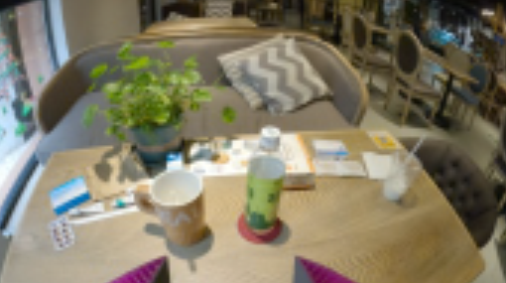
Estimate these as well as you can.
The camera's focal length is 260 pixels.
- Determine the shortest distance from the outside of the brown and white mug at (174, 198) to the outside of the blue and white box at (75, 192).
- 18 cm.
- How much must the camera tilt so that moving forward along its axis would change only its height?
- 56 degrees.
